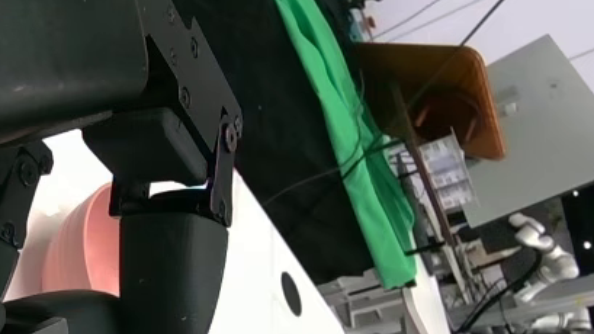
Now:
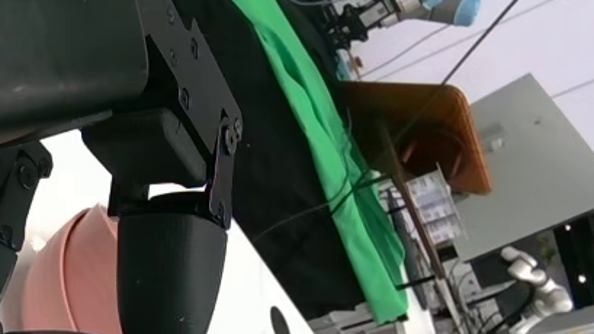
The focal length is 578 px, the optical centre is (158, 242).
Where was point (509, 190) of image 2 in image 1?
[522, 156]
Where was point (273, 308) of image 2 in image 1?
[284, 274]
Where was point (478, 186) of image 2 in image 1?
[492, 151]
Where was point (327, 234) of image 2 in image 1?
[338, 198]
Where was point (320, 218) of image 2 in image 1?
[331, 183]
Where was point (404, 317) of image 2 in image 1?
[412, 283]
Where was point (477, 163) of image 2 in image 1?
[491, 127]
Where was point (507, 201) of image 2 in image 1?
[519, 166]
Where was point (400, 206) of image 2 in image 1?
[410, 172]
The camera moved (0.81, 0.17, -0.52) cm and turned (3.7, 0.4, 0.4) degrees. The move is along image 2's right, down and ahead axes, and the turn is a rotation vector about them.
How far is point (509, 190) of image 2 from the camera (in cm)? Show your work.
Match in image 1: (522, 156)
Lens distortion: small
With the camera's turn undone = (522, 156) rotated by (-3.7, -0.4, -0.4) degrees = (513, 192)
Shift in x = 513 - 509 = 4 px, too small to triangulate
Depth: about 139.2 cm
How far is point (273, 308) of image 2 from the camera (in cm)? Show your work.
Match in image 1: (284, 274)
Lens distortion: small
With the camera's turn undone = (284, 274) rotated by (-3.7, -0.4, -0.4) degrees = (281, 311)
Shift in x = 281 - 273 = 8 px, too small to triangulate
Depth: about 70.1 cm
